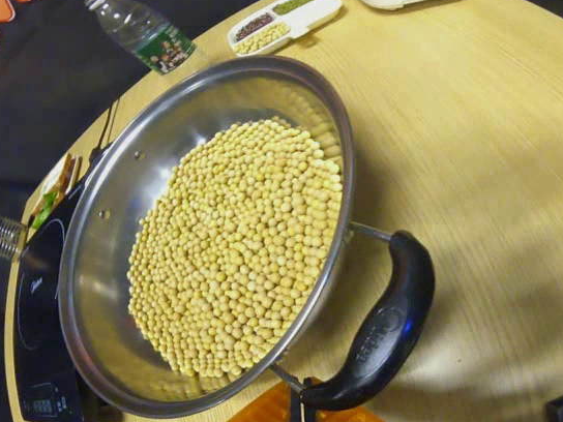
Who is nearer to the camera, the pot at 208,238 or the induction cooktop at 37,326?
the pot
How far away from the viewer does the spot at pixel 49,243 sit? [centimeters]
roughly 36.1 cm
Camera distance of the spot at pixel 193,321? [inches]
roughly 7.8 in
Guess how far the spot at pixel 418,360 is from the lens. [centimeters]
roughly 13.3 cm
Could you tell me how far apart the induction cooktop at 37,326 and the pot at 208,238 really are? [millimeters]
roughly 290 mm
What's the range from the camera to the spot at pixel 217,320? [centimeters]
roughly 18.6 cm
